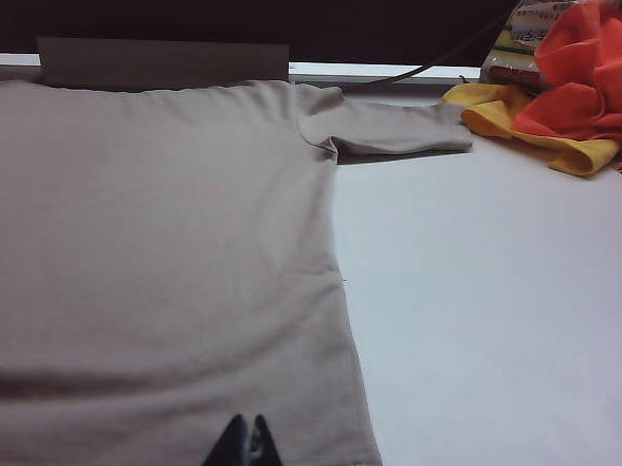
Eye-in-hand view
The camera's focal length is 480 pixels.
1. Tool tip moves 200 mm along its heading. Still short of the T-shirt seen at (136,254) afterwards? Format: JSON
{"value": true}
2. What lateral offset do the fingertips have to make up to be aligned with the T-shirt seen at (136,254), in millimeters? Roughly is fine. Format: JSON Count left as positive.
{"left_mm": 113}
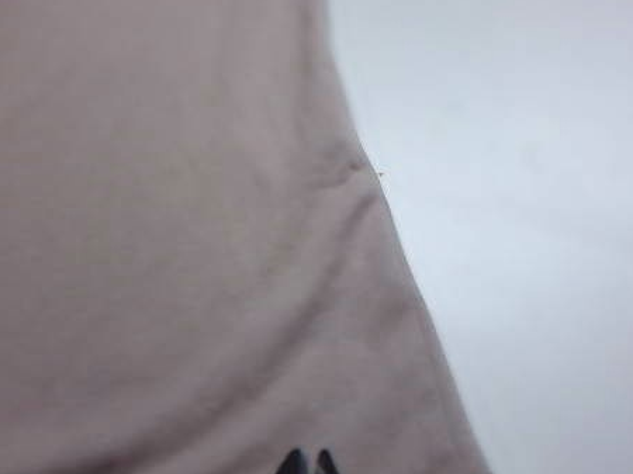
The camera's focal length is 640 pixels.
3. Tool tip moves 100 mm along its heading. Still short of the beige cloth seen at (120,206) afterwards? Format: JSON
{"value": true}
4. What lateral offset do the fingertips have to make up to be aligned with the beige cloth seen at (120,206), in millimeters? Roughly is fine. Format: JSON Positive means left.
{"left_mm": 117}
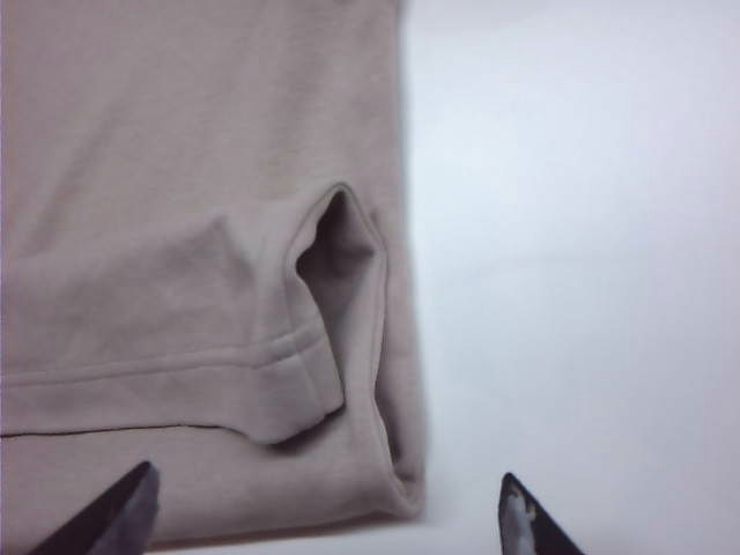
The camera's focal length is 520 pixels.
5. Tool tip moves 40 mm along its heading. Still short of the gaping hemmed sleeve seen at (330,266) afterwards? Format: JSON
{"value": true}
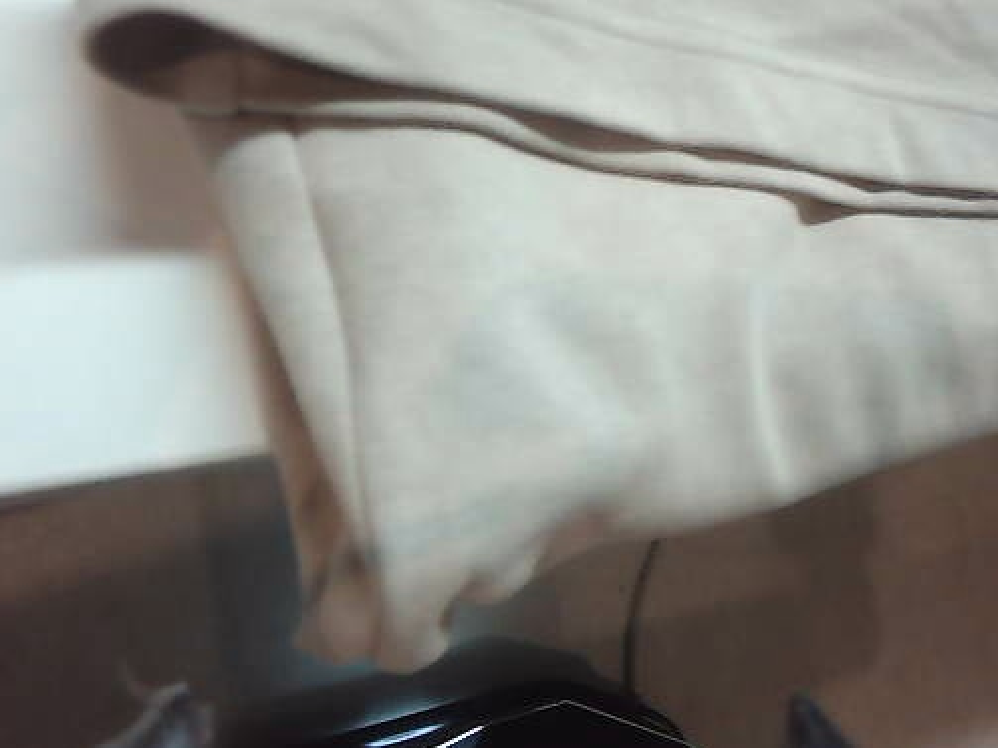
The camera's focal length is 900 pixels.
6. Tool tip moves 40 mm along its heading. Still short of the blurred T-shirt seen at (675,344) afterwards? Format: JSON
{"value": true}
